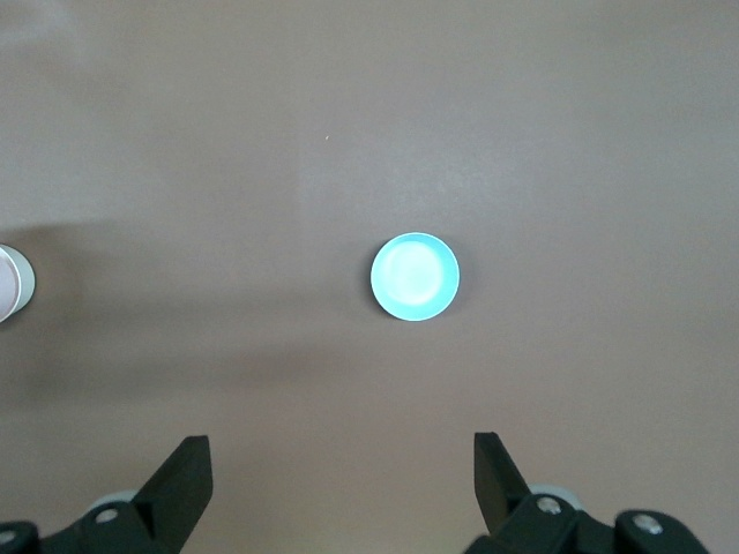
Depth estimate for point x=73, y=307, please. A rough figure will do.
about 64 centimeters

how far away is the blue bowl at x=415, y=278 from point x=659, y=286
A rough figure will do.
about 37 centimeters

